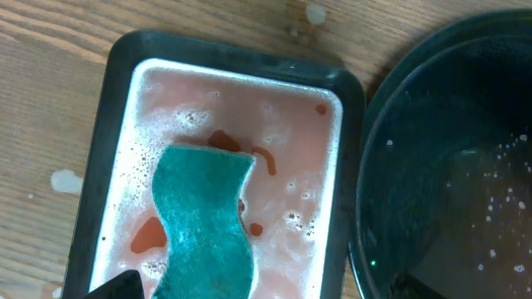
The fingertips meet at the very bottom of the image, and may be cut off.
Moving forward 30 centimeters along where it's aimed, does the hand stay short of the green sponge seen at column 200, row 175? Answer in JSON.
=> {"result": false}
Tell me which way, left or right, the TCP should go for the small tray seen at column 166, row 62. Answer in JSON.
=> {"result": "left"}
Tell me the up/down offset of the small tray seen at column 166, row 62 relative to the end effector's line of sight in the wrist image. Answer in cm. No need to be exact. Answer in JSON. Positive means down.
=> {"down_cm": -4}
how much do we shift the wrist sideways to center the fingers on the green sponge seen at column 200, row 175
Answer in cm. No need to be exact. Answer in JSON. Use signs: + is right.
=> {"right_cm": -5}
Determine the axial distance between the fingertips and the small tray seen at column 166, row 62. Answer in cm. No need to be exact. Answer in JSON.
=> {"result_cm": 20}
